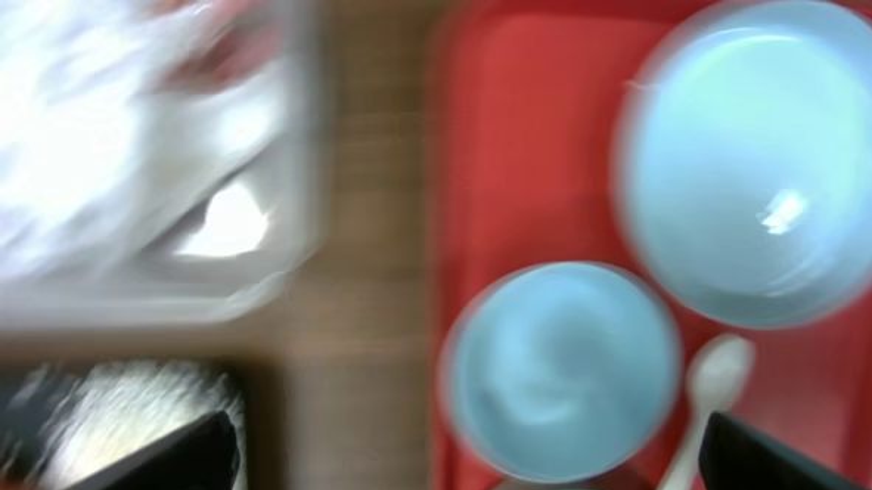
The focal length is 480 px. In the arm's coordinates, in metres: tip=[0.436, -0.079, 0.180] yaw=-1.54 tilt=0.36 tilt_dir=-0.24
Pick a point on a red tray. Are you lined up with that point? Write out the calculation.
Red tray: at (542, 58)
Going straight down, the gripper lands at: (439, 289)
Gap right in the image ≈ 0.056 m
Gap up in the image ≈ 0.130 m
Image right, in the arm's axes = (cos(yaw), sin(yaw)) = (cos(-1.54), sin(-1.54)) = (0.031, -1.000)
Image up, in the arm's axes = (-sin(yaw), cos(yaw)) = (1.000, 0.031)
Move = gap right × image right + gap up × image up = 0.056 × (0.031, -1.000) + 0.130 × (1.000, 0.031) = (0.132, -0.052) m
New position = tip + move = (0.436, -0.079) + (0.132, -0.052) = (0.568, -0.131) m
Length of the move = √(0.132² + (-0.052)²) = 0.142 m
Lined up (within 0.02 m)? 0.142 ≥ 0.02, so no
